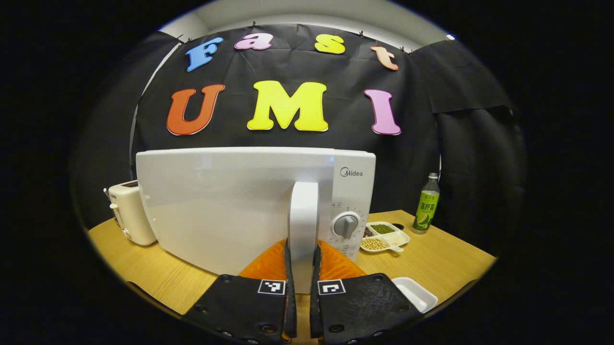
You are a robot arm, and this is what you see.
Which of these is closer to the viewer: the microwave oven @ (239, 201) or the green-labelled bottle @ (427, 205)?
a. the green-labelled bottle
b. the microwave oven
b
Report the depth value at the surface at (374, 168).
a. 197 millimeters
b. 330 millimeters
a
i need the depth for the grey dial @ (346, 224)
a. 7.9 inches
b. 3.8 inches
a
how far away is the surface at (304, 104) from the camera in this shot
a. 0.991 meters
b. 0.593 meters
b
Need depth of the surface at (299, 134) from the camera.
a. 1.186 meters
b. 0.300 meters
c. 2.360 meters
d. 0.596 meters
d
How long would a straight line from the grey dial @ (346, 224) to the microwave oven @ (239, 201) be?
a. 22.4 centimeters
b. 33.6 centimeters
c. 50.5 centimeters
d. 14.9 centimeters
d
